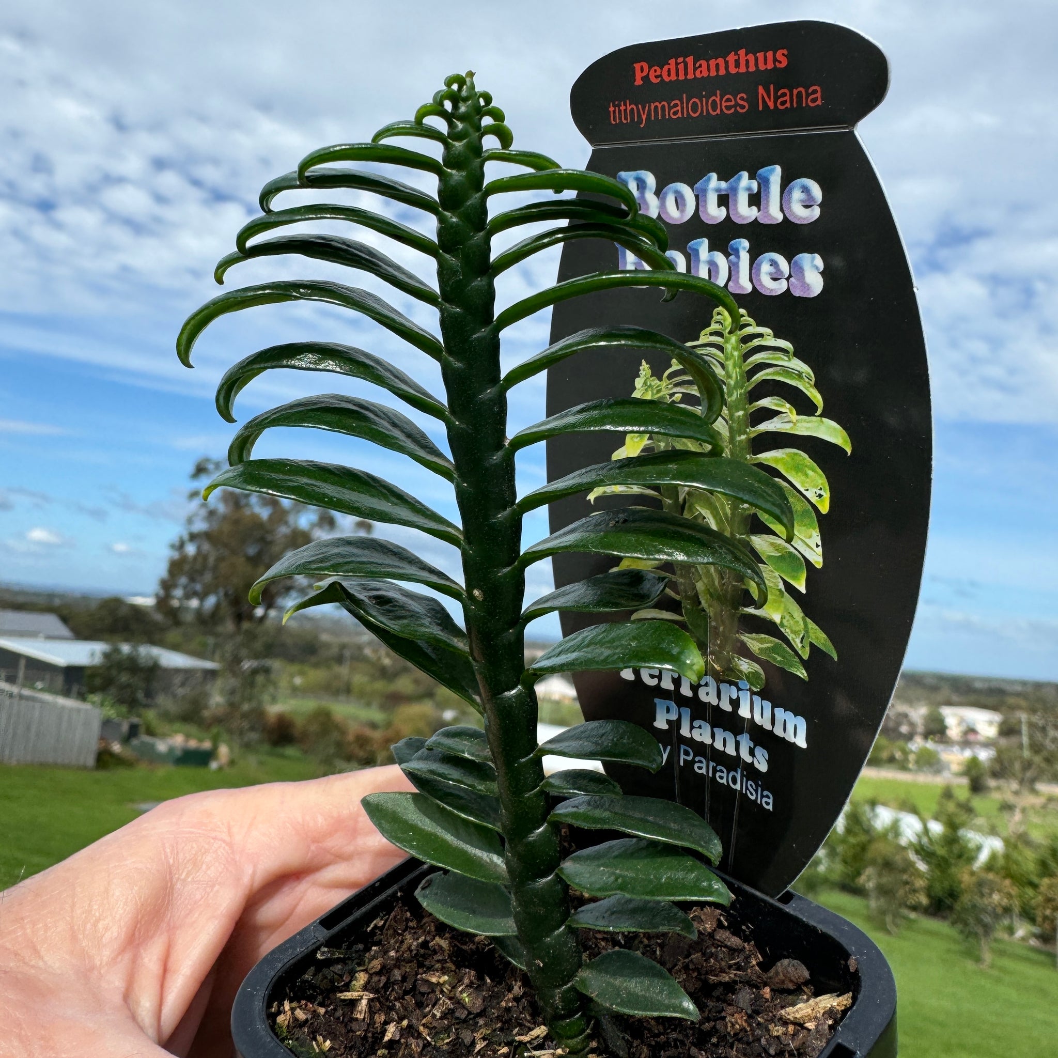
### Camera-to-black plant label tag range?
173 mm

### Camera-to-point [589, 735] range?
169 mm

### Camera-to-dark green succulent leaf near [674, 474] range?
143 mm

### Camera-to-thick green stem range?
155 mm

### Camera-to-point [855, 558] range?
177 mm

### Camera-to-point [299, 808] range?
226 mm

